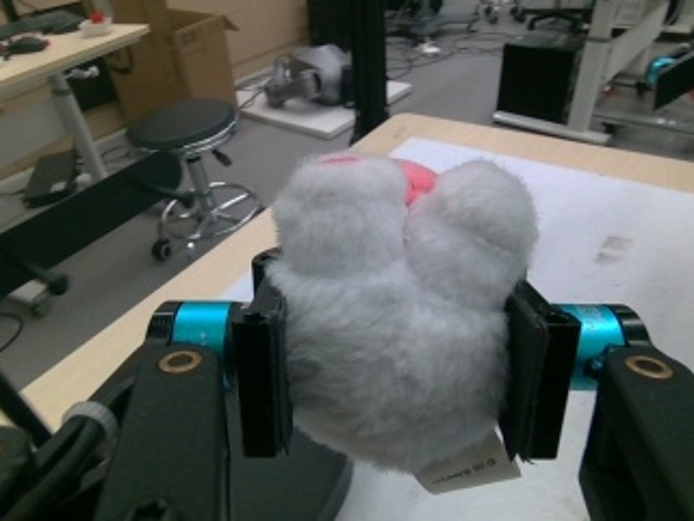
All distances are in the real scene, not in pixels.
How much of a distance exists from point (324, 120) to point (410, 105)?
19.24 inches

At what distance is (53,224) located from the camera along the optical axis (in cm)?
20.6

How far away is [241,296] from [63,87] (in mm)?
1634

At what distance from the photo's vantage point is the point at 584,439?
30.9 cm

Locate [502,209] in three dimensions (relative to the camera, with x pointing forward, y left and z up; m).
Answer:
(0.083, -0.027, 0.009)

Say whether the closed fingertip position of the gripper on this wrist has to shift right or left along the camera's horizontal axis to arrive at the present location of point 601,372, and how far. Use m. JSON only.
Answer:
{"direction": "right", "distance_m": 0.031}

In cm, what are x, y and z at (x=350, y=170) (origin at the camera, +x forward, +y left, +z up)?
(8.8, -0.1, 1.7)

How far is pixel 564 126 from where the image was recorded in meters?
2.033

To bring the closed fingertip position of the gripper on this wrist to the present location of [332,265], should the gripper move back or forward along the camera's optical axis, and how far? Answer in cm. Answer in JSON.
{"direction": "back", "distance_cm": 2.9}

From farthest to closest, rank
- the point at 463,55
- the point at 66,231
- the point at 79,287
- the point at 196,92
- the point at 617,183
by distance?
1. the point at 463,55
2. the point at 196,92
3. the point at 79,287
4. the point at 617,183
5. the point at 66,231

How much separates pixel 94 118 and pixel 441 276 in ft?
8.772

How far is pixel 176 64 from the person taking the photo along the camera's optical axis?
6.483 feet

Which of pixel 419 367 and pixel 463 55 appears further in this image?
pixel 463 55

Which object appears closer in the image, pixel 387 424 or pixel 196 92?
pixel 387 424

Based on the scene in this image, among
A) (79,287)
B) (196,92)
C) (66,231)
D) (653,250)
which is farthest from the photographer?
(196,92)

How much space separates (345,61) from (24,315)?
1781mm

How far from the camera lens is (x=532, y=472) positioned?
29.5cm

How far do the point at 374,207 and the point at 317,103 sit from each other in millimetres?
2494

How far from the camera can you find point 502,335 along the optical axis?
0.281 feet

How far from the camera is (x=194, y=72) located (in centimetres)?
203.0

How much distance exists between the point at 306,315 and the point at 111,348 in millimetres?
410

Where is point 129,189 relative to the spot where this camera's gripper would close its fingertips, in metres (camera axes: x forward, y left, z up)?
(0.118, 0.116, 0.043)

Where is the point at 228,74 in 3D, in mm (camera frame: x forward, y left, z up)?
(2193, 556, 870)

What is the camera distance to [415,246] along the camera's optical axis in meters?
0.085

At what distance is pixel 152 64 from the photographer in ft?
6.746

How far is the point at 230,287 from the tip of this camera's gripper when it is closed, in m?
0.366
